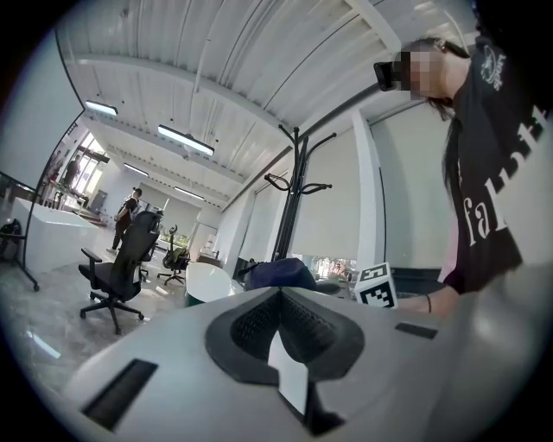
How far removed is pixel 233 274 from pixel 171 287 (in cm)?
130.8

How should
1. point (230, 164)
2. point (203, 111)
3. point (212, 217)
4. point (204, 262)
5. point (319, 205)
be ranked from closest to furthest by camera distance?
point (319, 205), point (203, 111), point (204, 262), point (230, 164), point (212, 217)

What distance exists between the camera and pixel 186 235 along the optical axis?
3671 mm

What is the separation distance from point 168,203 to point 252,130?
3.57 m

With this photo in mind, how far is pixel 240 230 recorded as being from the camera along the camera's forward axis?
9.450 feet

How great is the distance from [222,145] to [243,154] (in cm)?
46.6

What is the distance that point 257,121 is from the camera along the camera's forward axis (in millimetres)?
1542

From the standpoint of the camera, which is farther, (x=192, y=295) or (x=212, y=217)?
(x=212, y=217)

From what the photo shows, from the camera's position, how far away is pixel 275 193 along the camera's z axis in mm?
2346

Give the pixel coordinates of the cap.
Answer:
(282, 274)

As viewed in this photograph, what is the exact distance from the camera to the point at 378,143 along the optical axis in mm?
907

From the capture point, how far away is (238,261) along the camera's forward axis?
8.998 feet

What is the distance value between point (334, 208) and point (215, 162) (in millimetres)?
3097

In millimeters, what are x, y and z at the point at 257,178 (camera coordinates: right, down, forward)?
(-452, -985, 2864)

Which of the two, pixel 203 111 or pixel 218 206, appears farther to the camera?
pixel 218 206

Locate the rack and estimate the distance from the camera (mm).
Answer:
[295, 198], 517 mm

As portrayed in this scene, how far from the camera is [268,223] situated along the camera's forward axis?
219.2 cm

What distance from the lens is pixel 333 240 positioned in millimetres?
976

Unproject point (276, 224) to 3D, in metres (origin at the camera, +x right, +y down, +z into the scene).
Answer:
(-0.020, 0.041, 1.518)
